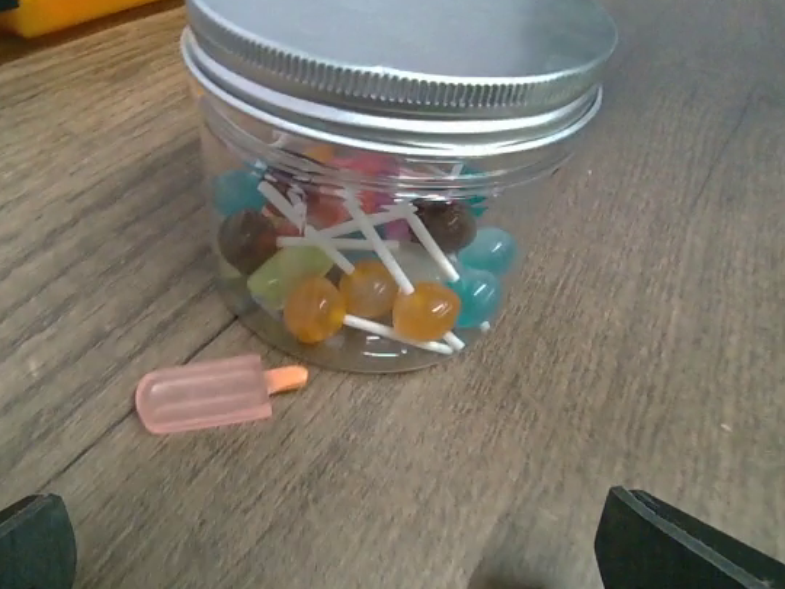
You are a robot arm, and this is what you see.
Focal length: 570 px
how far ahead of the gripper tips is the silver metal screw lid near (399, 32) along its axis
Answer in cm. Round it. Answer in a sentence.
Along the tool axis, the silver metal screw lid near (399, 32) sits beyond the tool tip by 4 cm.
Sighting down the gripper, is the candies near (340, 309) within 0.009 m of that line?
No.
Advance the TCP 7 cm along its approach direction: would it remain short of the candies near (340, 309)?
No.
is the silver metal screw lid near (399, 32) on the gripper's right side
Yes.
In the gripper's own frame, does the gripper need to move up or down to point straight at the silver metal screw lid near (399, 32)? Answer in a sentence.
In the gripper frame, pointing straight at the silver metal screw lid near (399, 32) requires the gripper to move up.
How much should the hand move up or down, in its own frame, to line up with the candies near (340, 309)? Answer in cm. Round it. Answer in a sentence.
The gripper's vertical error to the candies near (340, 309), expressed in its own frame, is 2 cm up.
